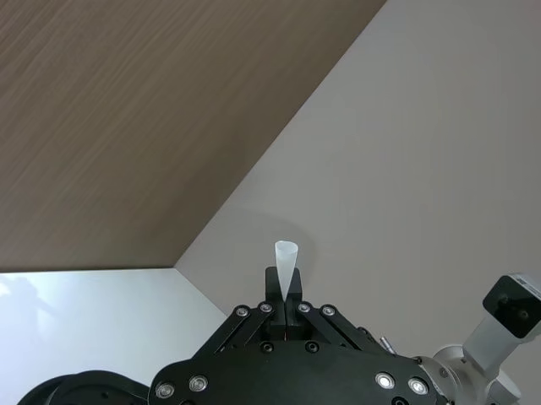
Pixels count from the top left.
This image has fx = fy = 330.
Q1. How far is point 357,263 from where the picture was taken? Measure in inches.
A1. 27.9 in

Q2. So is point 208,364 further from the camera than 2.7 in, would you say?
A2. Yes

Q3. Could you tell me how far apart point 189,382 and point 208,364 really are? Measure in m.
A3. 0.009 m

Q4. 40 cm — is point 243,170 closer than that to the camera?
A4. No

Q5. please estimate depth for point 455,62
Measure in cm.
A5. 67.7 cm

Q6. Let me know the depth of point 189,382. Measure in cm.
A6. 10.9 cm

